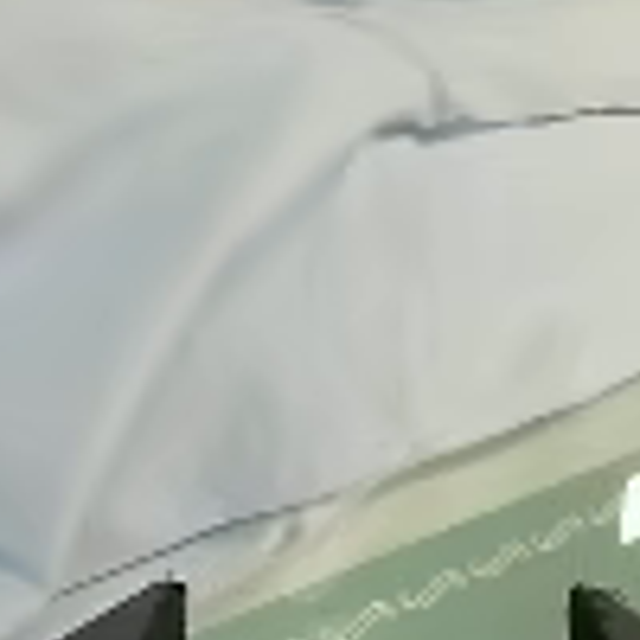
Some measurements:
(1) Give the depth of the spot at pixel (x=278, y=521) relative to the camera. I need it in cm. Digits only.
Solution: 38.7
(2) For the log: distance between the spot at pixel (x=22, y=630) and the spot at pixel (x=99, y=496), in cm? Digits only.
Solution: 3.3
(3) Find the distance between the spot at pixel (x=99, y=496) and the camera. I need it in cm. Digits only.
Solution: 33.8
